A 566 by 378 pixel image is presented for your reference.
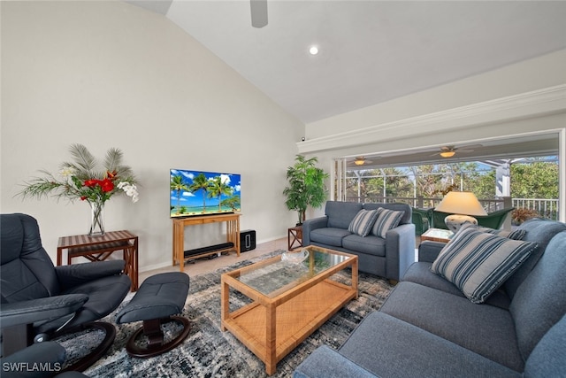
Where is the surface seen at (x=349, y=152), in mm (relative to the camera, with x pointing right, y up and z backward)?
(1509, 819, -4789)

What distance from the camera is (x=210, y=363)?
1.39 meters

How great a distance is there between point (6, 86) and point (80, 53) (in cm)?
78

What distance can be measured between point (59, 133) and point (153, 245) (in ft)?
5.64

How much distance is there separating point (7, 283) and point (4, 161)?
1.62 m

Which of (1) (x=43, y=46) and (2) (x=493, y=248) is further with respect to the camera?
(1) (x=43, y=46)

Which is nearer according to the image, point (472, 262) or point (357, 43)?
point (472, 262)

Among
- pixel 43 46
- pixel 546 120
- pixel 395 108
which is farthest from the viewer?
pixel 395 108

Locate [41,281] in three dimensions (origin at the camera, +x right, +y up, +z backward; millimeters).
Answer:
(-1731, -658, -1517)

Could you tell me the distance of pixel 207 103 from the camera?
142 inches

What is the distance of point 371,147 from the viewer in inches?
173

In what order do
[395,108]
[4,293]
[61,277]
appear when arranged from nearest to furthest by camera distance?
[4,293]
[61,277]
[395,108]

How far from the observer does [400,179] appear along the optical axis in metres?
8.06

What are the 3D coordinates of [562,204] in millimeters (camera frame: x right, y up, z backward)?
(3515, -189, -2670)

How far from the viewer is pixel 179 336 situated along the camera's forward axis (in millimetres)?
1592

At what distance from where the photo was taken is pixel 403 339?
976 mm

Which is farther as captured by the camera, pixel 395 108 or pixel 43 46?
pixel 395 108

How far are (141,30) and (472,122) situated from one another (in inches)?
192

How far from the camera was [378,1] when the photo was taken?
7.94ft

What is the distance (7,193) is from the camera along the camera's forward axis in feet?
7.08

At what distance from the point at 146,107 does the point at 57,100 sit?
864mm

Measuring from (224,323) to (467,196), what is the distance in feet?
9.03

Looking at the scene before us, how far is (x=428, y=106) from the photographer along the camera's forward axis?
3.49 metres
